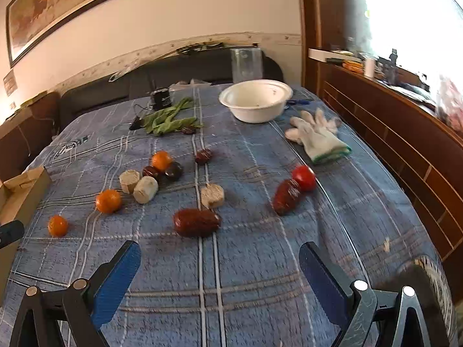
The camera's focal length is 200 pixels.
1. Determine whether the dark red-brown wrinkled date located at x=191, y=223 is narrower than 4 centimetres. Answer yes or no.
yes
2. Farther one, the dark red-brown wrinkled date located at x=191, y=223 or the tomato located at x=304, y=174? Use a full sentence.
Between the dark red-brown wrinkled date located at x=191, y=223 and the tomato located at x=304, y=174, the greater distance from the camera belongs to the tomato.
3. Distance between the dark red-brown wrinkled date located at x=191, y=223 and the dark round fruit located at x=173, y=173 please
(in cm) Roughly is fine. Use a full sentence.
The distance separating the dark red-brown wrinkled date located at x=191, y=223 and the dark round fruit located at x=173, y=173 is roughly 10 centimetres.
4. Tell me the actual length of the dark red-brown wrinkled date located at x=191, y=223. (in cm) Roughly is fine. Use a full sentence.
The overall length of the dark red-brown wrinkled date located at x=191, y=223 works out to 5 centimetres.
